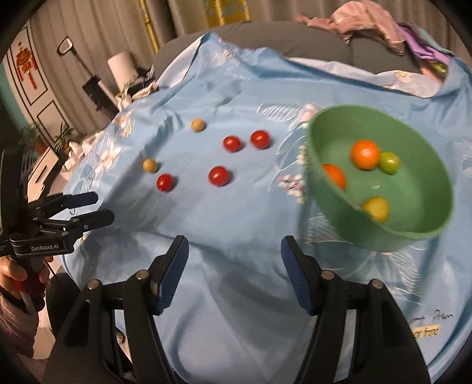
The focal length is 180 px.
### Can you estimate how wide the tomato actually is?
29 mm

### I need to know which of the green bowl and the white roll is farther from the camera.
the white roll

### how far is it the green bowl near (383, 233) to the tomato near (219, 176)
198 mm

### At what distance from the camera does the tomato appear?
237 mm

